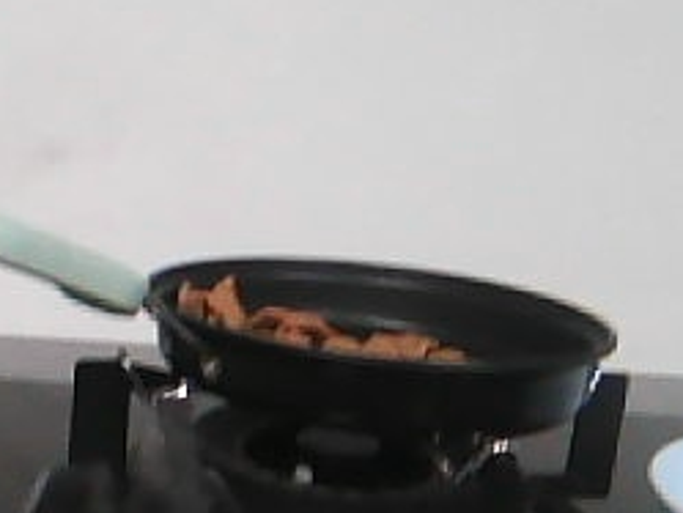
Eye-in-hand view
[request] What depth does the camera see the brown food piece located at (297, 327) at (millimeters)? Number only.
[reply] 496
